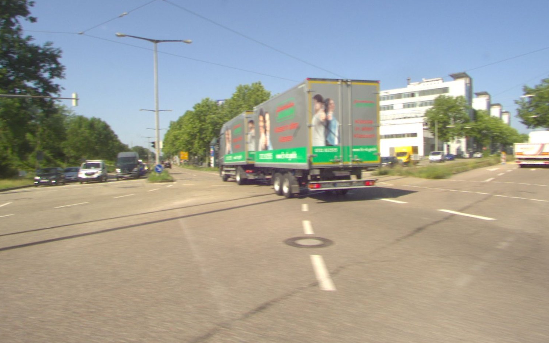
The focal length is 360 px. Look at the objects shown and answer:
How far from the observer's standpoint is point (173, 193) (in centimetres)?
1589

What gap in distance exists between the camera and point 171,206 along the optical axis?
11249mm

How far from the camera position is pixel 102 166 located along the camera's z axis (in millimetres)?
30127

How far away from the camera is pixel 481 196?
42.2ft

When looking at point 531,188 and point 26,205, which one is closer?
point 26,205

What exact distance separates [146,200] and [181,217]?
473 centimetres

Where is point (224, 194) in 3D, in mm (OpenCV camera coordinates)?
(-2067, 923, 14857)

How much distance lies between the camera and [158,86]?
25937mm

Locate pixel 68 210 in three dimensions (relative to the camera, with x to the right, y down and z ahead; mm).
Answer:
(-6458, 1167, 11029)

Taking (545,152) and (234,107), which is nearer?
(545,152)

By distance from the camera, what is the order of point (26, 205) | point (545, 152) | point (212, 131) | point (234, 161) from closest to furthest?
1. point (26, 205)
2. point (234, 161)
3. point (545, 152)
4. point (212, 131)

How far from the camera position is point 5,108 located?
1370 inches

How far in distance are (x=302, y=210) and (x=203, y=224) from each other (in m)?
3.06

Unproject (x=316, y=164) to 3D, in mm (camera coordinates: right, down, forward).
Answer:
(1210, -198, 10656)

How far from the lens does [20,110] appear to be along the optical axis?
103 feet

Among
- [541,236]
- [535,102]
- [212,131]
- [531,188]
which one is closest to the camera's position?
[541,236]

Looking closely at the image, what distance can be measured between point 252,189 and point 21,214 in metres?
9.34

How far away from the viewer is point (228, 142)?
22.6m

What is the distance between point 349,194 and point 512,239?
700 cm

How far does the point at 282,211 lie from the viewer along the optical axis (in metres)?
10.0

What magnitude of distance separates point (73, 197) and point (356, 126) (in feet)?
39.4

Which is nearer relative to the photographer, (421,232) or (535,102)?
(421,232)

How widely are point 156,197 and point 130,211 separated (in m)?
4.08
